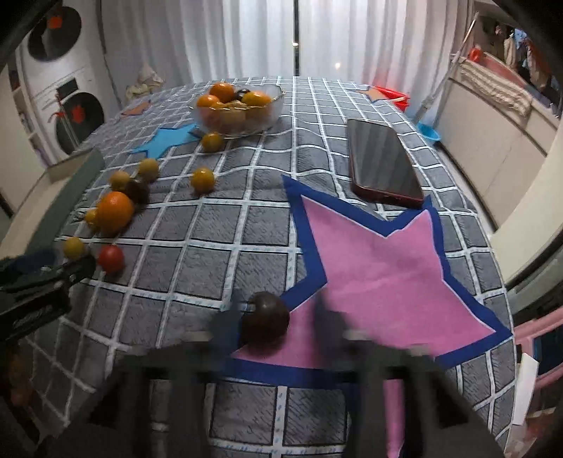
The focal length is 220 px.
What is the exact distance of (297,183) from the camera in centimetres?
18.1

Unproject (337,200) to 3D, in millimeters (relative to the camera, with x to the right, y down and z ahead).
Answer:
(49, -32, 166)

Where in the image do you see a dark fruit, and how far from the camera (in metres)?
(265, 322), 0.102 metres

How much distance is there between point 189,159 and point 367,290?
223 millimetres

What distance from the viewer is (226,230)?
16.0cm

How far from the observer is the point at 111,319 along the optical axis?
11.6 cm

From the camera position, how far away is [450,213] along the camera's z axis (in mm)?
157

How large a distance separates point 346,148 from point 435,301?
0.623 ft

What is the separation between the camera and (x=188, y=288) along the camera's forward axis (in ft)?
0.436

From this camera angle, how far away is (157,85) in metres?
1.092

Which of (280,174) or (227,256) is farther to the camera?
(280,174)

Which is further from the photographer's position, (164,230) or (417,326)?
(164,230)

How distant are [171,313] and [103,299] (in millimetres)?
69

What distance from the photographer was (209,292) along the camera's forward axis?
131 mm

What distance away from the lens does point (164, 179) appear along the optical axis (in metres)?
0.204

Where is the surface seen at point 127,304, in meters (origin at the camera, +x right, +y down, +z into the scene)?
(-0.106, 0.046, 0.125)

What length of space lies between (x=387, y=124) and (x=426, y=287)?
0.918 feet

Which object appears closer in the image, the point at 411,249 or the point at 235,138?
the point at 411,249
